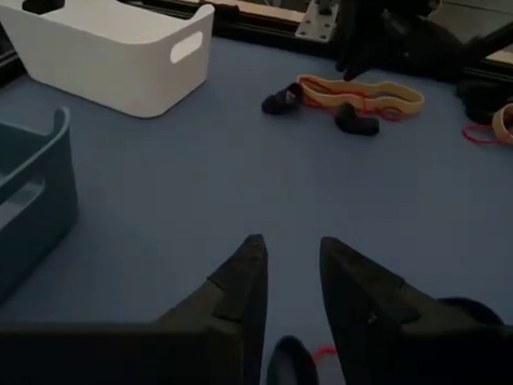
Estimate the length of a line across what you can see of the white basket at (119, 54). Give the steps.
True size ≈ 19.8 cm
Edges: (15, 47), (207, 64)
Apparent size = √((207 − 15)² + (64 − 47)²) = 193 px
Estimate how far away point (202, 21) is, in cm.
35.9
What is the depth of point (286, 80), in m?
0.447
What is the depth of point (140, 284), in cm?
22.9
